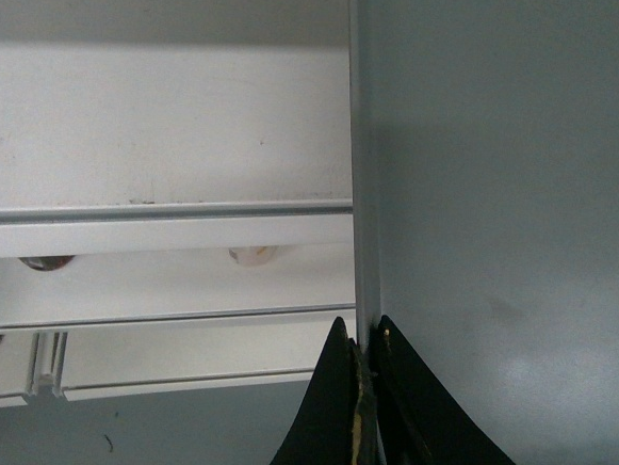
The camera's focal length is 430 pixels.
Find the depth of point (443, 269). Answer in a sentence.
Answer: Judging by eye, point (443, 269) is 4.2 inches from the camera.
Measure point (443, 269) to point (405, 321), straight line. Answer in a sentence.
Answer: The distance of point (443, 269) from point (405, 321) is about 0.7 inches.
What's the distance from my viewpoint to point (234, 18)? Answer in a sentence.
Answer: In this image, the depth of point (234, 18) is roughly 13.1 inches.
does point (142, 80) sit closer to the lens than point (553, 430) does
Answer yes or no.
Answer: no
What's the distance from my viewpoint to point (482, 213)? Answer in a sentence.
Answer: Along the camera's viewing axis, point (482, 213) is 4.5 inches out.
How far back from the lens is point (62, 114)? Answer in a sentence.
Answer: The range from the camera to point (62, 114) is 11.3 inches.
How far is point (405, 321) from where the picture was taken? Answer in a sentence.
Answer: Point (405, 321) appears at a camera distance of 4.0 inches.
